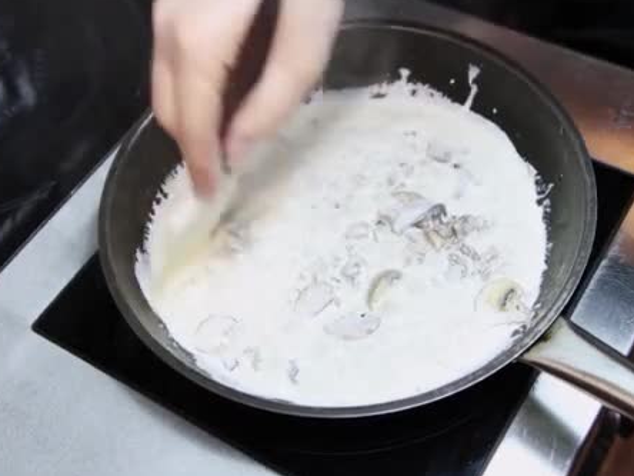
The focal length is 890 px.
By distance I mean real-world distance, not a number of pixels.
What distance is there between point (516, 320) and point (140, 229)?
1.03ft

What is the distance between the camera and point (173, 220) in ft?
2.49

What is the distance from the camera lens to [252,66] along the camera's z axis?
0.68 meters

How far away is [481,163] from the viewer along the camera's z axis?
2.52 feet

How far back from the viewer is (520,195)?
741mm

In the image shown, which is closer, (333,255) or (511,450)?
(511,450)

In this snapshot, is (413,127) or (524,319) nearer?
(524,319)

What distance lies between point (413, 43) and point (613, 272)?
271mm

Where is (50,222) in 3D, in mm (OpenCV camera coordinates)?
(-215, -13, 726)

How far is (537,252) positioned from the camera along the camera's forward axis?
0.70 metres

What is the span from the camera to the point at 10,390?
25.6 inches

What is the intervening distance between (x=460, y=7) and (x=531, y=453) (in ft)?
1.54

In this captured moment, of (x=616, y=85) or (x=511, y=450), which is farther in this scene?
(x=616, y=85)

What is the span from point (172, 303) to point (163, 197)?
0.35 ft

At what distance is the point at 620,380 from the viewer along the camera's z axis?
52cm

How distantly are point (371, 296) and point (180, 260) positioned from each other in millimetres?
161

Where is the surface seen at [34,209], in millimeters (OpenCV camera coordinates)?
(-230, -23, 736)

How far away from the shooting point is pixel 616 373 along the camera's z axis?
53 centimetres

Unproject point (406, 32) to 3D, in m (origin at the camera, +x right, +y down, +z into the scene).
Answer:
(0.08, -0.18, 0.77)

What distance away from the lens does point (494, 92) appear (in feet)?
2.49

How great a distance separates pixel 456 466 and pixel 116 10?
550 mm
